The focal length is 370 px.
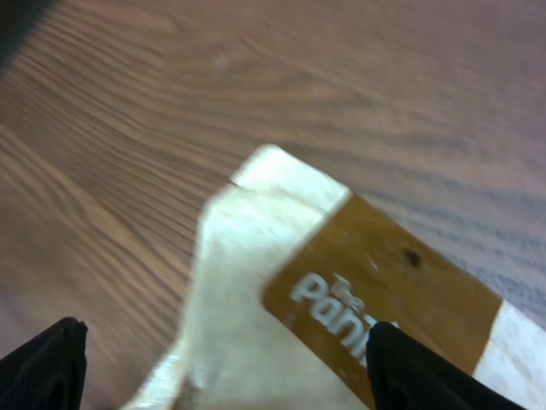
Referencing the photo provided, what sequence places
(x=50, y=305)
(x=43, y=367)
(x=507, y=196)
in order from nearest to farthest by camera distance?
(x=43, y=367), (x=507, y=196), (x=50, y=305)

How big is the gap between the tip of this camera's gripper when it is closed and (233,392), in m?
0.08

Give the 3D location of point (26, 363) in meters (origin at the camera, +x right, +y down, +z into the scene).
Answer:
(-0.047, 0.030, 0.065)

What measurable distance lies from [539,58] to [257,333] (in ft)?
0.59

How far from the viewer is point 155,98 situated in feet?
0.72

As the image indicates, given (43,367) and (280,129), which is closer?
(43,367)

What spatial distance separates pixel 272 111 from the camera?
200 mm

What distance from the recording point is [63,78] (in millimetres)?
241

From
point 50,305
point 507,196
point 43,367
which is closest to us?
point 43,367

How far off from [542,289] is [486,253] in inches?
0.86

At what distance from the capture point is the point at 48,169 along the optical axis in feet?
0.71

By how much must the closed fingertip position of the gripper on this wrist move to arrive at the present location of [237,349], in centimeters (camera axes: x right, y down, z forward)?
(-0.6, 3.0, 6.9)

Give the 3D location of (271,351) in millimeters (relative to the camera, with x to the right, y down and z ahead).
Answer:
(-1, 63, 160)

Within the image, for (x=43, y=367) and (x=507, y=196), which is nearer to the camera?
(x=43, y=367)

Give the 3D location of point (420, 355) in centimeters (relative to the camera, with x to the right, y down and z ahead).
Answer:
(2.9, 3.0, 7.6)

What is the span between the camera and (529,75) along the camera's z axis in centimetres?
17.9

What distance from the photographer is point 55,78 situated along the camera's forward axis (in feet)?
0.80

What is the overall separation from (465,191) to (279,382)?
11.4 centimetres

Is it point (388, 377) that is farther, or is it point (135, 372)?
point (135, 372)

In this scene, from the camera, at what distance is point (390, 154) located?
18.0 cm

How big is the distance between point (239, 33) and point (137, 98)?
7.4cm

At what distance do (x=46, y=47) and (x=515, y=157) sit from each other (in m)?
0.30

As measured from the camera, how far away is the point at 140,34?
0.24 m

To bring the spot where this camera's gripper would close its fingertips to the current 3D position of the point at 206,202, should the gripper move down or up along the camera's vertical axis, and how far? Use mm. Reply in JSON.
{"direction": "up", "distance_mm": 36}

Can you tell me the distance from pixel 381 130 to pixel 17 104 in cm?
24.2

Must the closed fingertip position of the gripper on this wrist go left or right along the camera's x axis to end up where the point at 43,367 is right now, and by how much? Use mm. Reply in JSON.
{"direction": "left", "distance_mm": 37}

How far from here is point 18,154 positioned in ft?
0.74
